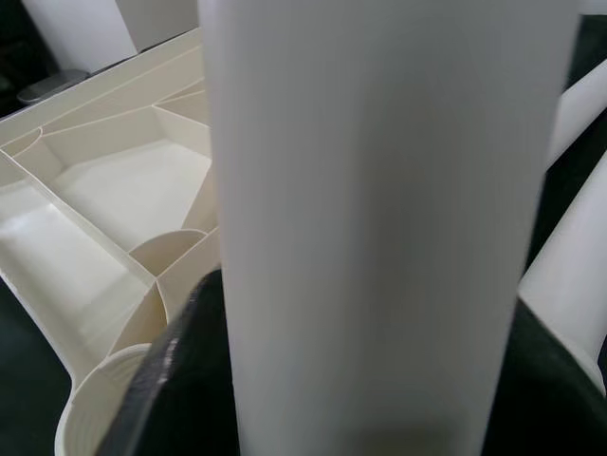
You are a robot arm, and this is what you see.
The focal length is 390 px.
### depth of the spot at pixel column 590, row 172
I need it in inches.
Maybe 12.1 in.

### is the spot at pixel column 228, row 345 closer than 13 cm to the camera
Yes.

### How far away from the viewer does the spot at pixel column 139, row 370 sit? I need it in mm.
I'd estimate 60 mm.

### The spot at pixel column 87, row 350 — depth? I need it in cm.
Somewhere near 21.6 cm.

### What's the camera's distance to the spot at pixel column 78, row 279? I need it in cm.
I'd say 26.1 cm.

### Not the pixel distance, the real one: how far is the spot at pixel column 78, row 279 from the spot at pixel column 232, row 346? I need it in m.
0.249 m

